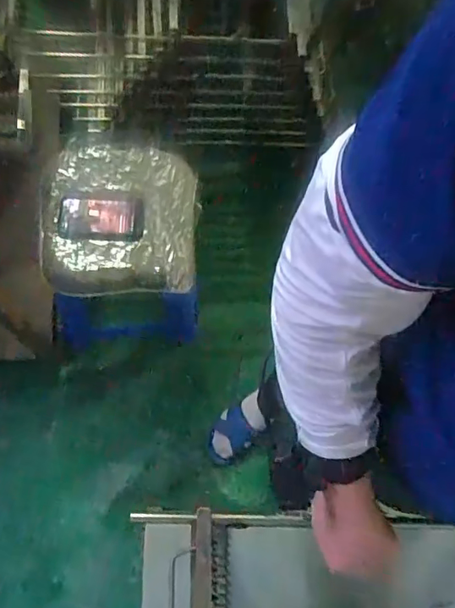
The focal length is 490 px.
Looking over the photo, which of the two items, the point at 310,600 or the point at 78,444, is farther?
the point at 78,444

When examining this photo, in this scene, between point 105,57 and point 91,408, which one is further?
point 91,408

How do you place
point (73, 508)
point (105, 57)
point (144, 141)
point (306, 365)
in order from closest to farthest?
1. point (306, 365)
2. point (105, 57)
3. point (73, 508)
4. point (144, 141)

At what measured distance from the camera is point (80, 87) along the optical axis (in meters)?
1.12

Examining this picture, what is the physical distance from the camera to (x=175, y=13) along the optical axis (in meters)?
0.97

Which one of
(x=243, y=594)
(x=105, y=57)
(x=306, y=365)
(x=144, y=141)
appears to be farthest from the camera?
(x=144, y=141)

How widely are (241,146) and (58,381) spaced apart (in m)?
0.79

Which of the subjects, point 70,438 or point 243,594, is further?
point 70,438

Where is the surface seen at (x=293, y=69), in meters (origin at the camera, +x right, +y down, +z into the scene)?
(0.136, -0.500, 1.105)

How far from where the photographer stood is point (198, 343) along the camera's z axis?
128.3cm

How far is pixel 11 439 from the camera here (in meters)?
1.15

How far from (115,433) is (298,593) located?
593 millimetres

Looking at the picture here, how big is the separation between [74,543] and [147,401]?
38.2 cm

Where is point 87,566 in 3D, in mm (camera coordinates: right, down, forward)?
(-343, 639, 1147)

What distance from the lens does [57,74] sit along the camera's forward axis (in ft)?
3.55

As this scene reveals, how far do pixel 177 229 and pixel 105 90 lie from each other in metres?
0.42

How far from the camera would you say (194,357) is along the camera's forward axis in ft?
4.18

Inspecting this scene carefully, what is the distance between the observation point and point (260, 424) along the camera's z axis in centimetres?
126.8

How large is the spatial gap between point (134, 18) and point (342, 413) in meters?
0.90

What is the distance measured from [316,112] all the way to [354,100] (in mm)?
88

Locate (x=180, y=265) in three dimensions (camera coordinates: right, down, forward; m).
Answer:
(-0.093, -0.072, 0.941)

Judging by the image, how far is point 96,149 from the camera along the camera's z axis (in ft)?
3.26

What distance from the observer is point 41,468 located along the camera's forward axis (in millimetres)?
1146
